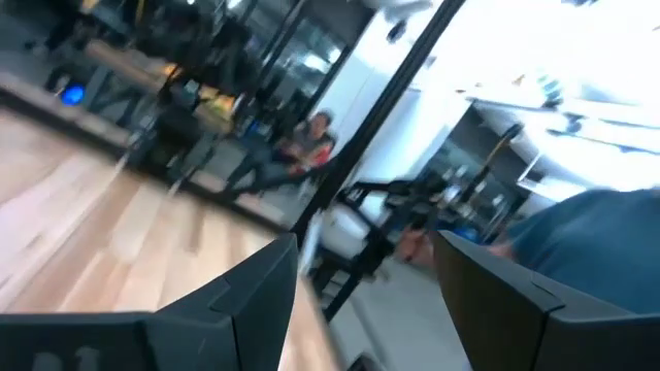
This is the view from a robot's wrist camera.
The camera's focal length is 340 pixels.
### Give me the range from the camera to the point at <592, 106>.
3684 millimeters

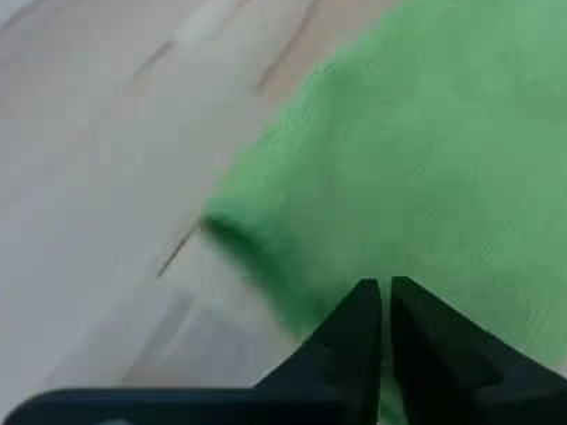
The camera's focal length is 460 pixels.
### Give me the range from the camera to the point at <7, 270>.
131 millimeters

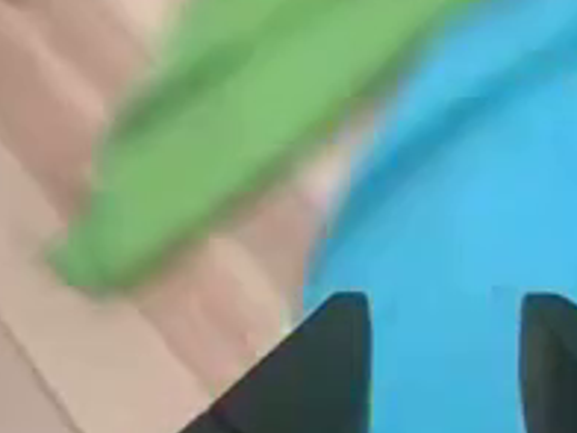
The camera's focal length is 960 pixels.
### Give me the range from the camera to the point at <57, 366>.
387 millimeters

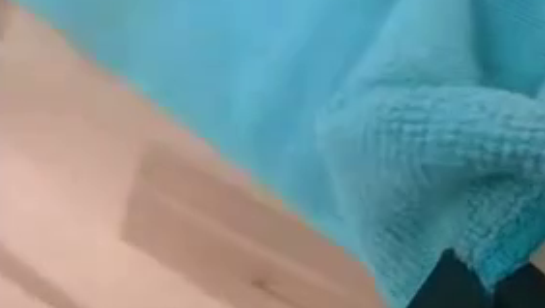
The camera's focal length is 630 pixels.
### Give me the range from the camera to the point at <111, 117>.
235 millimeters

